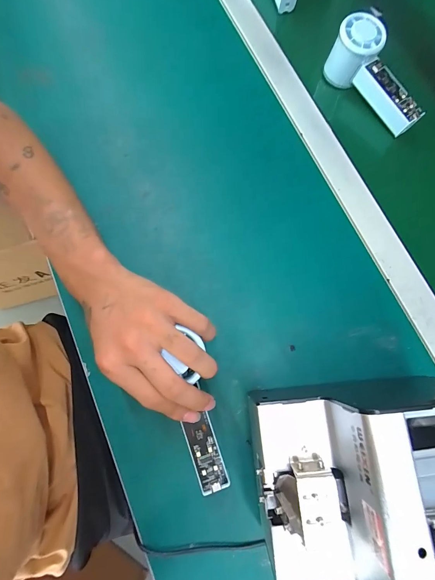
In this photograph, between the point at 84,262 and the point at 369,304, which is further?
the point at 369,304

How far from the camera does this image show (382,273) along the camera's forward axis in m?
0.341

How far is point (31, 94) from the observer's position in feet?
3.400

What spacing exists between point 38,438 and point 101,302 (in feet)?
0.680

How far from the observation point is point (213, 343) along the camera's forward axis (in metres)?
0.319

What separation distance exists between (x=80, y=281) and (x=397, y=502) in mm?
284

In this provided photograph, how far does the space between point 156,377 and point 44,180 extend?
0.229m

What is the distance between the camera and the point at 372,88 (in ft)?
1.203

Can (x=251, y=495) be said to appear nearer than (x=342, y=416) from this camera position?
No

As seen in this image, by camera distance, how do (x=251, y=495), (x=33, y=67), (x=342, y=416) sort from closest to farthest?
(x=342, y=416) → (x=251, y=495) → (x=33, y=67)

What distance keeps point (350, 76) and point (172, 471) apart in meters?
0.518

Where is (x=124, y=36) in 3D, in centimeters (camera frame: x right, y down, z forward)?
(-21.8, -58.9, 67.1)

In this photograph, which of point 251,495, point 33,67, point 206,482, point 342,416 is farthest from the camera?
point 33,67

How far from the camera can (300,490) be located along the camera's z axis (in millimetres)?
202

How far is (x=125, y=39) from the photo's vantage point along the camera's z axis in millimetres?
679

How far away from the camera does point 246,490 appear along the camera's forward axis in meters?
0.294

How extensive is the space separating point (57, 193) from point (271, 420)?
0.968 feet

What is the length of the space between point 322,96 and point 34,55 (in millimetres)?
983

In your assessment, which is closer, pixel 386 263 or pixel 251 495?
pixel 251 495

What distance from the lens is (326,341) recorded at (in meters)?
0.322

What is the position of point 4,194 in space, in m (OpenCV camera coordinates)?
(-0.211, -0.095, 0.289)

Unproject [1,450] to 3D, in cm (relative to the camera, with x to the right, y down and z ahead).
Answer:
(-21.1, 15.7, 29.0)

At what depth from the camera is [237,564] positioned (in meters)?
0.282
